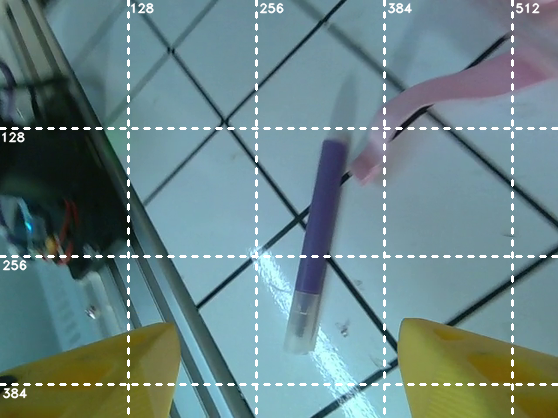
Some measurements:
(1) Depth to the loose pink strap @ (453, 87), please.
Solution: 19.4cm
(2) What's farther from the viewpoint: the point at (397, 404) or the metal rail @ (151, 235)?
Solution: The metal rail @ (151, 235)
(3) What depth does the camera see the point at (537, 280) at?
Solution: 16.4cm
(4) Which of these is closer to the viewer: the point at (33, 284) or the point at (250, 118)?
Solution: The point at (250, 118)
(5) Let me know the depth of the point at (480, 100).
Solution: 18.8cm
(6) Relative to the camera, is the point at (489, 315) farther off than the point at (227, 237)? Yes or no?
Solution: No
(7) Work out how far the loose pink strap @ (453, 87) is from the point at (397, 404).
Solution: 17.7cm
